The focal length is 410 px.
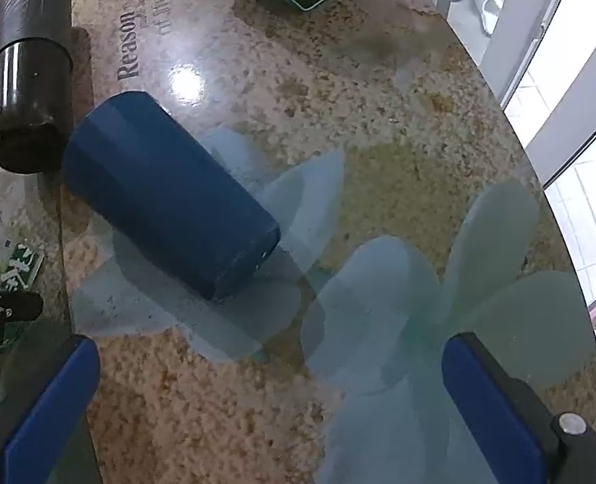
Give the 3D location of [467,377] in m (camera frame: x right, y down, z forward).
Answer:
(0.046, 0.037, 0.100)

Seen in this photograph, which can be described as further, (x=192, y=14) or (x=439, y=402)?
(x=192, y=14)

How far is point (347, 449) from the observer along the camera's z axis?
0.205 metres

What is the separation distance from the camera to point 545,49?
0.625m

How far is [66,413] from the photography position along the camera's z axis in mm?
87

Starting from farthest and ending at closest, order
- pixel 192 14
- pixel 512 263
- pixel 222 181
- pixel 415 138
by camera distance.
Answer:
1. pixel 192 14
2. pixel 415 138
3. pixel 512 263
4. pixel 222 181

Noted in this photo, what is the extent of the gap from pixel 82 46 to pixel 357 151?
0.269m

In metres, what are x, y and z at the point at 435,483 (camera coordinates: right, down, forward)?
(0.079, 0.138, 0.194)

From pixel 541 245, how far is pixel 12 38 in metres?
0.400

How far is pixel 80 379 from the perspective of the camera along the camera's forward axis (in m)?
0.096

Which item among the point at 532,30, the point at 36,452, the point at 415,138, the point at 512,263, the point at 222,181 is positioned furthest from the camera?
the point at 532,30

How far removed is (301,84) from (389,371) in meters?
0.195

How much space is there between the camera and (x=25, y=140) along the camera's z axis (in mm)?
224

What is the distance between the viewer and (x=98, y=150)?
188 mm

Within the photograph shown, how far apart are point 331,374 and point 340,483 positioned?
65 millimetres

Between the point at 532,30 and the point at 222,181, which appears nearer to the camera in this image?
the point at 222,181

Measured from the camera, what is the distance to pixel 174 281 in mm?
239

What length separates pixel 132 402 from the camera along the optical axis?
221 mm

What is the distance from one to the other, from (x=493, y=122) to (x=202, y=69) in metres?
0.214

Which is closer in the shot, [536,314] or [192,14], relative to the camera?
[536,314]

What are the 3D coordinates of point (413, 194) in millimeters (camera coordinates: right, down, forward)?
(70, -29, 242)

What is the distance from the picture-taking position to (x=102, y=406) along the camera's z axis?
221mm

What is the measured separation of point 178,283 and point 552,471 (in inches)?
8.58
